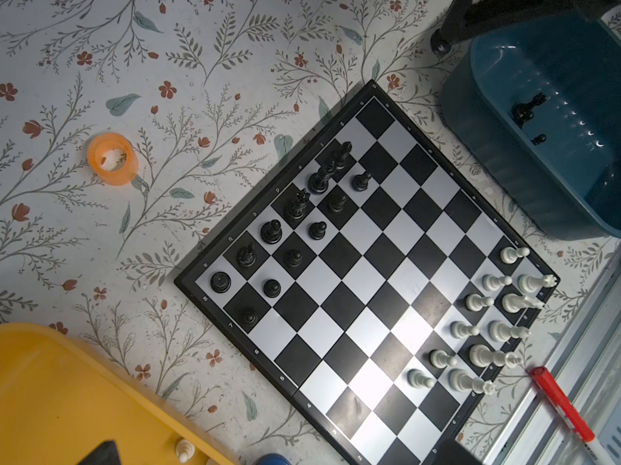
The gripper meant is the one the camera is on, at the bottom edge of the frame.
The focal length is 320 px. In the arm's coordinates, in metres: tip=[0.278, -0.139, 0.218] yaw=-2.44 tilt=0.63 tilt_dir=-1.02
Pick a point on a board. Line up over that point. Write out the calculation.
Board: pixel (367, 305)
Where the gripper would land: (249, 371)
Error right in the picture ~ 0.110 m
Error up in the picture ~ 0.056 m
Picture right, in the arm's axes = (cos(yaw), sin(yaw)) = (cos(-2.44), sin(-2.44)) = (-0.764, -0.645)
Picture up, in the arm's axes = (-sin(yaw), cos(yaw)) = (0.645, -0.764)
Move = error right * picture right + error up * picture up = 0.110 * (-0.764, -0.645) + 0.056 * (0.645, -0.764) = (-0.048, -0.114) m
New position = tip + move = (0.278, -0.139) + (-0.048, -0.114) = (0.230, -0.253) m
Length of the move = sqrt((-0.048)**2 + (-0.114)**2) = 0.124 m
Lined up before moving (within 0.02 m)? 0.124 >= 0.02, so no
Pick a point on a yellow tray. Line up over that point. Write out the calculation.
Yellow tray: pixel (24, 399)
Where the gripper would land: (249, 371)
Error right in the picture ~ -0.185 m
Error up in the picture ~ -0.018 m
Picture right, in the arm's axes = (cos(yaw), sin(yaw)) = (cos(-2.44), sin(-2.44)) = (-0.764, -0.645)
Picture up, in the arm's axes = (-sin(yaw), cos(yaw)) = (0.645, -0.764)
Move = error right * picture right + error up * picture up = -0.185 * (-0.764, -0.645) + (-0.018) * (0.645, -0.764) = (0.130, 0.133) m
New position = tip + move = (0.278, -0.139) + (0.130, 0.133) = (0.408, -0.006) m
Length of the move = sqrt(0.130**2 + 0.133**2) = 0.186 m
Lined up before moving (within 0.02 m)? 0.186 >= 0.02, so no
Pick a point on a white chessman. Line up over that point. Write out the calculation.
White chessman: pixel (531, 284)
Where the gripper would land: (249, 371)
Error right in the picture ~ 0.285 m
Error up in the picture ~ 0.077 m
Picture right, in the arm's axes = (cos(yaw), sin(yaw)) = (cos(-2.44), sin(-2.44)) = (-0.764, -0.645)
Picture up, in the arm's axes = (-sin(yaw), cos(yaw)) = (0.645, -0.764)
Move = error right * picture right + error up * picture up = 0.285 * (-0.764, -0.645) + 0.077 * (0.645, -0.764) = (-0.168, -0.243) m
New position = tip + move = (0.278, -0.139) + (-0.168, -0.243) = (0.110, -0.382) m
Length of the move = sqrt((-0.168)**2 + (-0.243)**2) = 0.295 m
Lined up before moving (within 0.02 m)? 0.295 >= 0.02, so no
